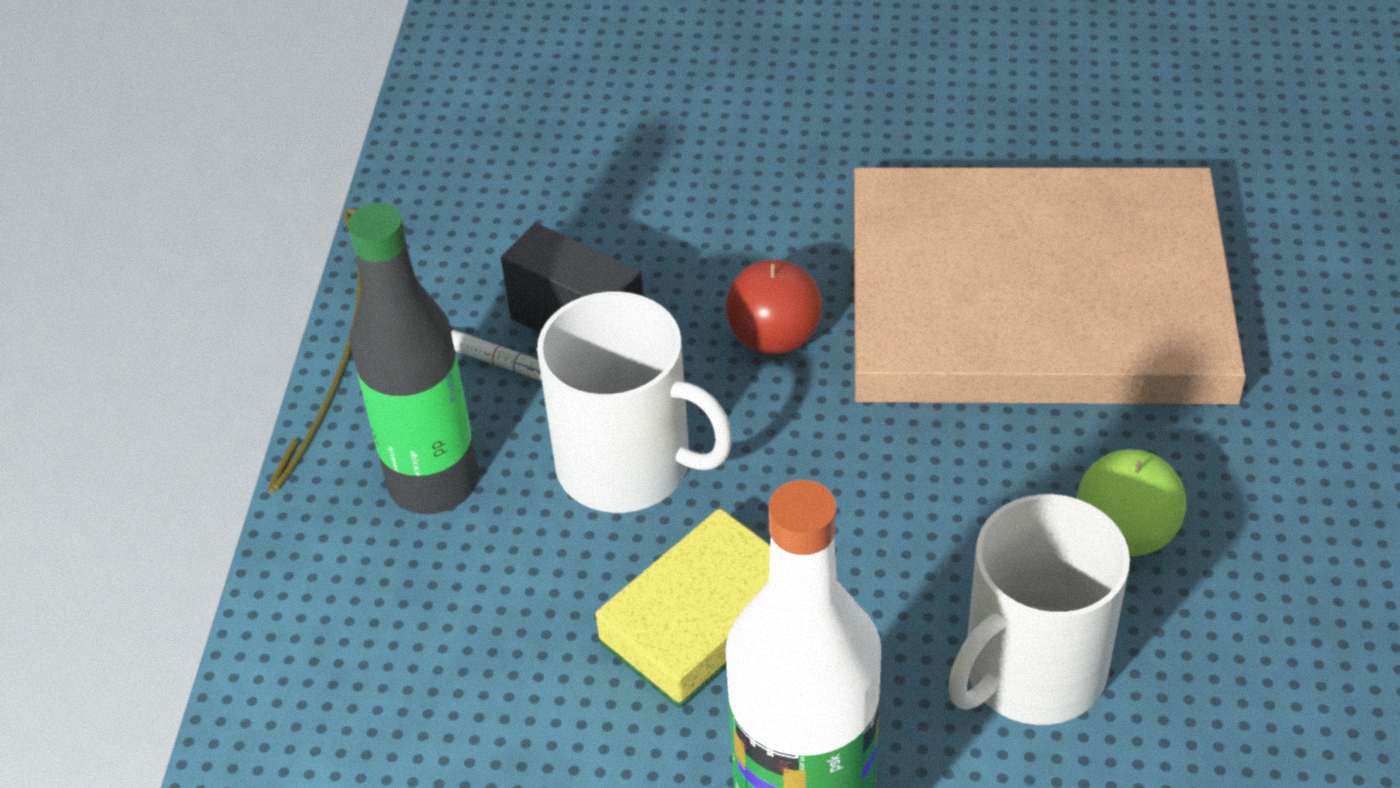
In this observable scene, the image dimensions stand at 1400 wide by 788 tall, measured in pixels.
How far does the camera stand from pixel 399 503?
131.5 cm

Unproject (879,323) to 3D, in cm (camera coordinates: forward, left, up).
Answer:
(136.3, -11.9, 4.7)

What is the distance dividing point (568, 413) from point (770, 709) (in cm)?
31.2

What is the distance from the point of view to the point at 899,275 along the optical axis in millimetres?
1391

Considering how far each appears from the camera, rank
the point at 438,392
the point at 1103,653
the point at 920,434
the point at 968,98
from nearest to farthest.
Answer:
the point at 1103,653
the point at 438,392
the point at 920,434
the point at 968,98

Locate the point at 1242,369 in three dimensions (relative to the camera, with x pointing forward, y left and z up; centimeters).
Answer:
(132.4, -34.8, 1.6)

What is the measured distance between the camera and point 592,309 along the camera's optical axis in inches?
50.57

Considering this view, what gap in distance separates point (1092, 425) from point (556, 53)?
0.535 m

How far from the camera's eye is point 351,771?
3.911 ft

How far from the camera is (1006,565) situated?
120.3 centimetres

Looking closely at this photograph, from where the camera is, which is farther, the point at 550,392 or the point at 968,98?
the point at 968,98

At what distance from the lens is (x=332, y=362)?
1401 millimetres

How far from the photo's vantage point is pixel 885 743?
1189 millimetres

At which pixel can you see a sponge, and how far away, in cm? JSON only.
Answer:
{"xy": [686, 607], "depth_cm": 121.7}

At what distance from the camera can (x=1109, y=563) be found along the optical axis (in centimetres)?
116.7

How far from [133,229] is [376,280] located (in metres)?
1.586

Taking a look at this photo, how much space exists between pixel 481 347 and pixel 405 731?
0.292m

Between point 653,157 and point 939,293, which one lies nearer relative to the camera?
point 939,293
